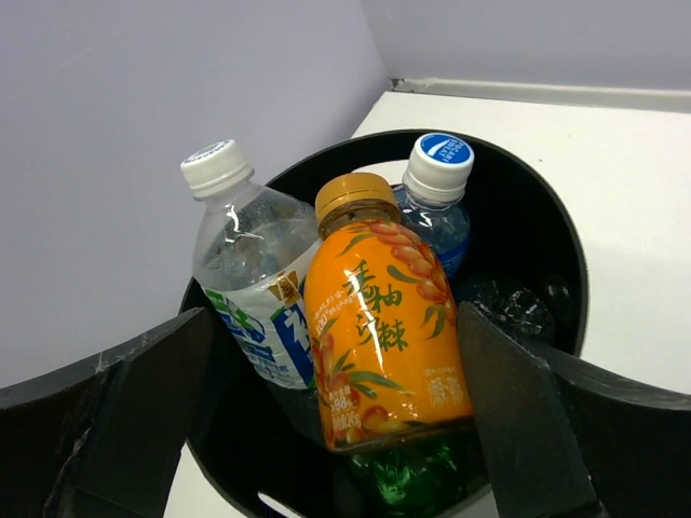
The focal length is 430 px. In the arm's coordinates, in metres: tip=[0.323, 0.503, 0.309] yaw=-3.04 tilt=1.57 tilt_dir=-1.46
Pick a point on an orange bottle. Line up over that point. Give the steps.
Orange bottle: at (380, 307)
Spot straight below the gripper: (342, 328)
Offset right in the picture ≈ 0.016 m
Offset up in the picture ≈ 0.005 m
Picture right, in the arm's axes = (cos(yaw), sin(yaw)) = (cos(-3.04), sin(-3.04)) = (-0.995, -0.101)
Picture up, in the arm's axes = (-sin(yaw), cos(yaw)) = (0.101, -0.995)
Move = offset right · picture right + offset up · picture up = 0.016 · (-0.995, -0.101) + 0.005 · (0.101, -0.995) = (-0.015, -0.007) m
Target = tip + move = (0.323, 0.503) + (-0.015, -0.007) = (0.308, 0.496) m
Distance to move = √((-0.015)² + (-0.007)²) = 0.017 m
Lined up before moving (within 0.02 m)? 0.017 < 0.02, so yes
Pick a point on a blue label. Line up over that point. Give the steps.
Blue label: at (445, 148)
Spot straight below the gripper: (342, 328)
Offset right in the picture ≈ 0.049 m
Offset up in the picture ≈ 0.090 m
Picture right, in the arm's axes = (cos(yaw), sin(yaw)) = (cos(-3.04), sin(-3.04)) = (-0.995, -0.101)
Picture up, in the arm's axes = (-sin(yaw), cos(yaw)) = (0.101, -0.995)
Move = offset right · picture right + offset up · picture up = 0.049 · (-0.995, -0.101) + 0.090 · (0.101, -0.995) = (-0.040, -0.094) m
Target = tip + move = (0.323, 0.503) + (-0.040, -0.094) = (0.283, 0.409) m
Distance to move = √((-0.040)² + (-0.094)²) = 0.102 m
Lined up before moving (within 0.02 m)? 0.102 ≥ 0.02, so no
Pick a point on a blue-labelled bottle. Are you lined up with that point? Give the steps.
Blue-labelled bottle: at (430, 193)
Spot straight below the gripper: (342, 328)
Offset right in the picture ≈ 0.037 m
Offset up in the picture ≈ 0.078 m
Picture right, in the arm's axes = (cos(yaw), sin(yaw)) = (cos(-3.04), sin(-3.04)) = (-0.995, -0.101)
Picture up, in the arm's axes = (-sin(yaw), cos(yaw)) = (0.101, -0.995)
Move = offset right · picture right + offset up · picture up = 0.037 · (-0.995, -0.101) + 0.078 · (0.101, -0.995) = (-0.029, -0.081) m
Target = tip + move = (0.323, 0.503) + (-0.029, -0.081) = (0.294, 0.422) m
Distance to move = √((-0.029)² + (-0.081)²) = 0.086 m
Lined up (within 0.02 m)? 0.086 ≥ 0.02, so no
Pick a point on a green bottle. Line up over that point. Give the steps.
Green bottle: at (423, 477)
Spot straight below the gripper: (342, 328)
Offset right in the picture ≈ 0.012 m
Offset up in the picture ≈ -0.040 m
Picture right, in the arm's axes = (cos(yaw), sin(yaw)) = (cos(-3.04), sin(-3.04)) = (-0.995, -0.101)
Picture up, in the arm's axes = (-sin(yaw), cos(yaw)) = (0.101, -0.995)
Move = offset right · picture right + offset up · picture up = 0.012 · (-0.995, -0.101) + (-0.040) · (0.101, -0.995) = (-0.016, 0.039) m
Target = tip + move = (0.323, 0.503) + (-0.016, 0.039) = (0.307, 0.542) m
Distance to move = √((-0.016)² + 0.039²) = 0.042 m
Lined up before moving (within 0.02 m)? 0.042 ≥ 0.02, so no
